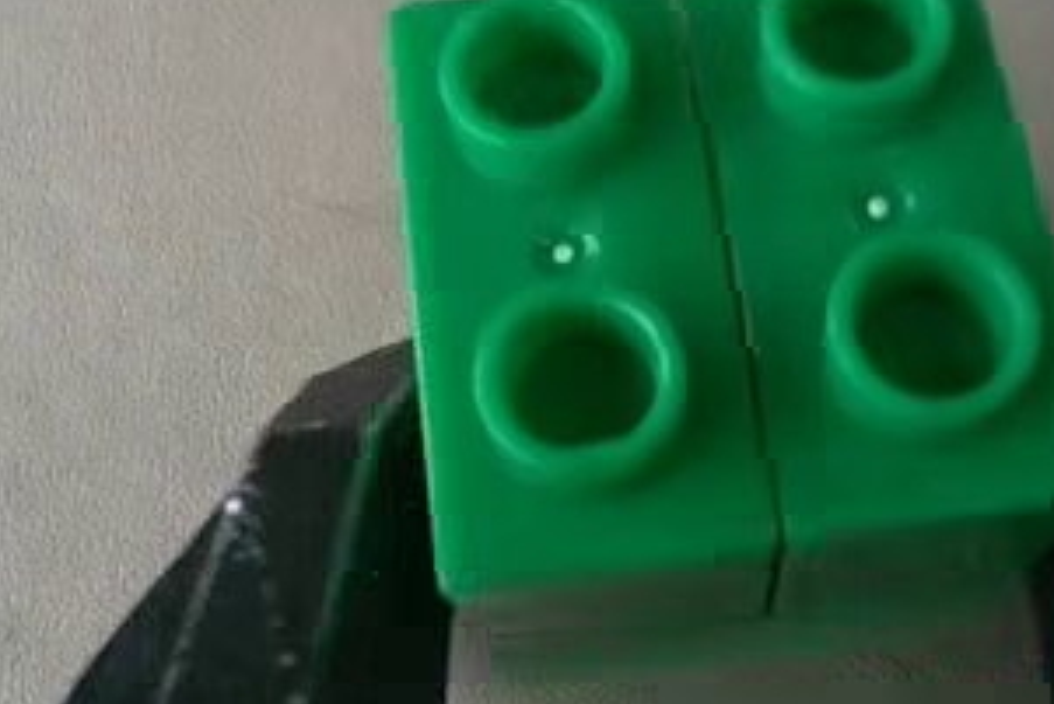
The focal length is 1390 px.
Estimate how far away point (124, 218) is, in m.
0.116
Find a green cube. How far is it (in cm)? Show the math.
Pixel: (583, 369)
Edge pixels: (419, 323), (733, 292)
Apparent span = sqrt((733 - 419)^2 + (323 - 292)^2) = 316 px
Actual span: about 1.7 cm
Distance = focal length * actual span / apparent span = 1390 * 1.7 / 316 = 7.5 cm
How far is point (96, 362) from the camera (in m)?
0.111
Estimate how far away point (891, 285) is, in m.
0.073
